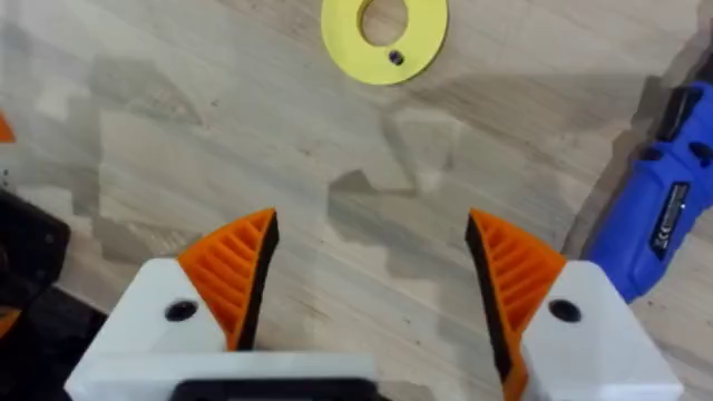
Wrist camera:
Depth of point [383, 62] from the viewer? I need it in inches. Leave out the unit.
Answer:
11.4
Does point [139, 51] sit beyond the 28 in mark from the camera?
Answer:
No.
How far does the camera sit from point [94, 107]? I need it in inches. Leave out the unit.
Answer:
13.9
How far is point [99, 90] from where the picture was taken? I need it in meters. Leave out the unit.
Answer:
0.350
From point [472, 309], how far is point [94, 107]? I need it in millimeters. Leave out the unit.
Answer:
369
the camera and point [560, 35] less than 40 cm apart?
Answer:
Yes.
